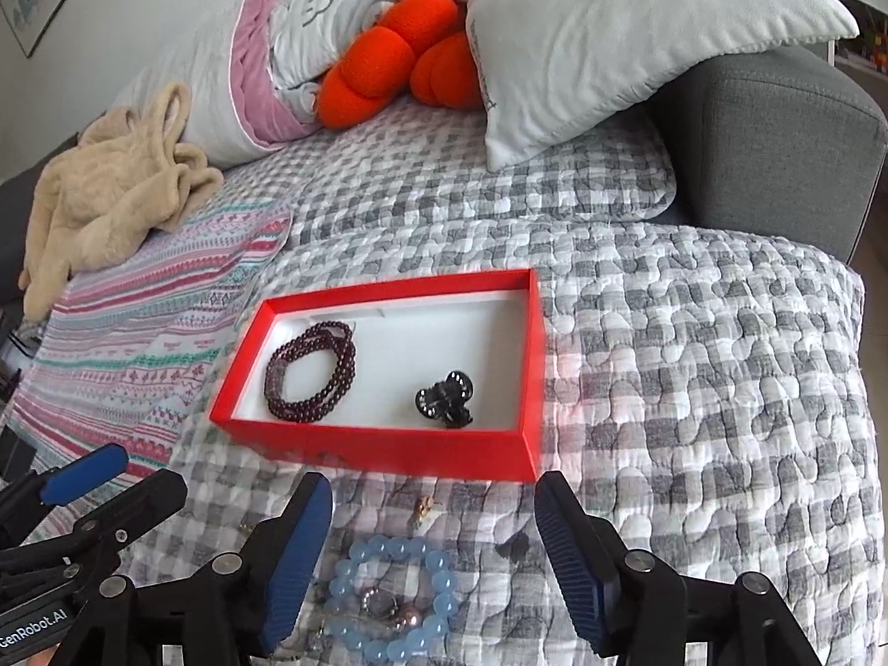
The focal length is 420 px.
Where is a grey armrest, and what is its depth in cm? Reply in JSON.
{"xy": [756, 154], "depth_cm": 21.8}
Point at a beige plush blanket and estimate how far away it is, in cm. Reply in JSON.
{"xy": [128, 179], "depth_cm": 68.9}
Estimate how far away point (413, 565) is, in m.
0.195
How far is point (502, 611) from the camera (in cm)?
16.9
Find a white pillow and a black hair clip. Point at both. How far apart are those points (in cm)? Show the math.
White pillow: at (575, 31), depth ~ 25.0 cm
Black hair clip: at (442, 400), depth ~ 18.2 cm
Gap across the image ~ 32.1 cm
Depth gap = 25.0 - 18.2 = 6.8 cm
Total distance = sqrt(gap across the image**2 + depth gap**2) = sqrt(32.1**2 + 6.8**2) = 32.8 cm
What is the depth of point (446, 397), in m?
0.181
